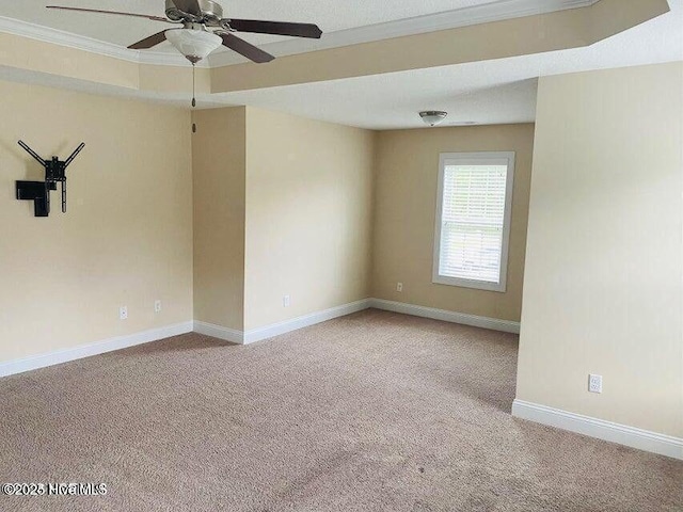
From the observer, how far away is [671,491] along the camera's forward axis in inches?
107

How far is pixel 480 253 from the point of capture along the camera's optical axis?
19.7 ft

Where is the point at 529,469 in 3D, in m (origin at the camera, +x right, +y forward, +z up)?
(1.05, 2.90, -1.19)

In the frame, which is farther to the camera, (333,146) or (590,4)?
(333,146)

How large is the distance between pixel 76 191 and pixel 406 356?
3.26 meters

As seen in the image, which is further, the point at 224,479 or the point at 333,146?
the point at 333,146

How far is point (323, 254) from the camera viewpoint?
602 cm

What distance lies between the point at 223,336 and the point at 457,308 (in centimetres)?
276

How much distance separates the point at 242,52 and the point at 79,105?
2476mm

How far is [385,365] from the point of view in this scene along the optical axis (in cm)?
462

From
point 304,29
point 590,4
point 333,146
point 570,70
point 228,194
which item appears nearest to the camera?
point 304,29

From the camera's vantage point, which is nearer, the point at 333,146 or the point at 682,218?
the point at 682,218

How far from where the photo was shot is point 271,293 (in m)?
5.36

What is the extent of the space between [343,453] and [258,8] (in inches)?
103

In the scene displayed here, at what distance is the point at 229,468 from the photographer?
9.24 ft

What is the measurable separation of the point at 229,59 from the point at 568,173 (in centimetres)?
267

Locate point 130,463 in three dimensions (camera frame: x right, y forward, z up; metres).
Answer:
(-1.15, 2.85, -1.14)

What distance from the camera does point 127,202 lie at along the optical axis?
479 cm

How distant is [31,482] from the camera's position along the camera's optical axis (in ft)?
8.66

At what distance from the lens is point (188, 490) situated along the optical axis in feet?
8.57

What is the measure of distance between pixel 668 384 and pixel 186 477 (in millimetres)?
2786

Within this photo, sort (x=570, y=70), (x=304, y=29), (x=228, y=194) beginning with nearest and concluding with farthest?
(x=304, y=29)
(x=570, y=70)
(x=228, y=194)

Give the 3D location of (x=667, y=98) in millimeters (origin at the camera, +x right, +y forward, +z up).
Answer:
(1839, 2936, 888)
